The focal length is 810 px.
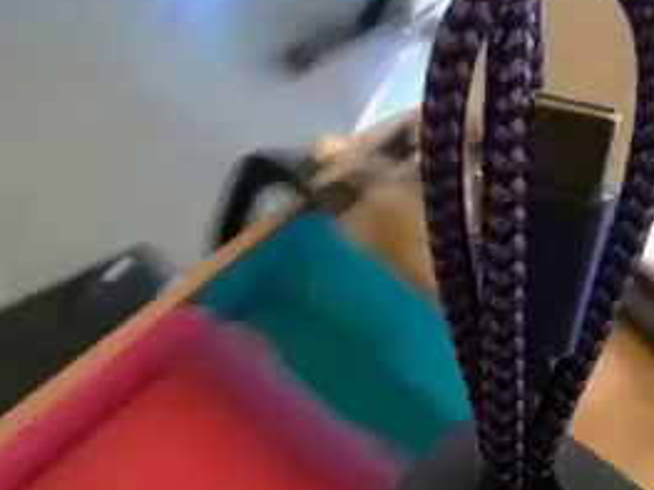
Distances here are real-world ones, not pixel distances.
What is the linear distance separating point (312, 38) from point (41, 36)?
2.390 ft

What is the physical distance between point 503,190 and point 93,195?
1.727m

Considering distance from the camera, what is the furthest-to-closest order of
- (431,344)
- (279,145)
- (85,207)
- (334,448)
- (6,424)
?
1. (279,145)
2. (85,207)
3. (431,344)
4. (334,448)
5. (6,424)

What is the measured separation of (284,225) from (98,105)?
4.801 feet

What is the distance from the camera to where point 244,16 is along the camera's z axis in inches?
90.80

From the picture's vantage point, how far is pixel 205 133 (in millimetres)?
1961

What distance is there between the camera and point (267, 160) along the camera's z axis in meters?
0.642

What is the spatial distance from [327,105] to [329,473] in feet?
5.751

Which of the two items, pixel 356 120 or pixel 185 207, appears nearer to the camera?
pixel 185 207

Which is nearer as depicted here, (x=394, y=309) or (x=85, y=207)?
(x=394, y=309)

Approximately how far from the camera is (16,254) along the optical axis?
1580 mm

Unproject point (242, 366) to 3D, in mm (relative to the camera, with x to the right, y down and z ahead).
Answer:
(-51, 76, 500)

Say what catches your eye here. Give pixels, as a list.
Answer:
- folded purple braided USB cable (528, 237)

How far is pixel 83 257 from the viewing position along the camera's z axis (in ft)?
5.344

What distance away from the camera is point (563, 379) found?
3.26 inches

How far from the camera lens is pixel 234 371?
20.04 inches

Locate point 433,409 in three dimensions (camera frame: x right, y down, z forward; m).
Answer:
(0.078, 0.119, 0.572)

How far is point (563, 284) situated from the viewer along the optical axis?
0.268 feet
